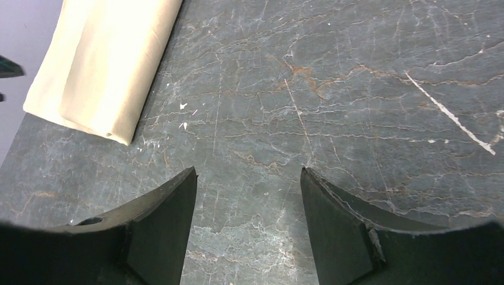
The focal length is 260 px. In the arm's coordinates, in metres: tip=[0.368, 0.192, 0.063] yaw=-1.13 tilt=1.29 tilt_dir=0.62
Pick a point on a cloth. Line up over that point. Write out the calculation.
Cloth: pixel (90, 87)
Where the gripper would land: (285, 187)
Gap right in the picture ≈ -0.258 m
Gap up in the picture ≈ 0.150 m
Picture right, in the arm's axes = (cos(yaw), sin(yaw)) = (cos(-1.13), sin(-1.13)) = (0.427, -0.904)
Picture up, in the arm's axes = (-sin(yaw), cos(yaw)) = (0.904, 0.427)
Move = gap right · picture right + gap up · picture up = -0.258 · (0.427, -0.904) + 0.150 · (0.904, 0.427) = (0.025, 0.297) m
Target = tip + move = (0.368, 0.192) + (0.025, 0.297) = (0.393, 0.489) m
Distance to move = √(0.025² + 0.297²) = 0.298 m
Already lined up (within 0.02 m)? 0.298 ≥ 0.02, so no
